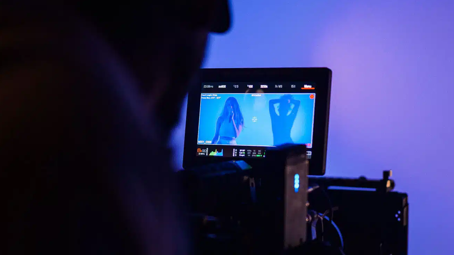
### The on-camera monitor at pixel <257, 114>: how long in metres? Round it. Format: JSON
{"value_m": 0.19}

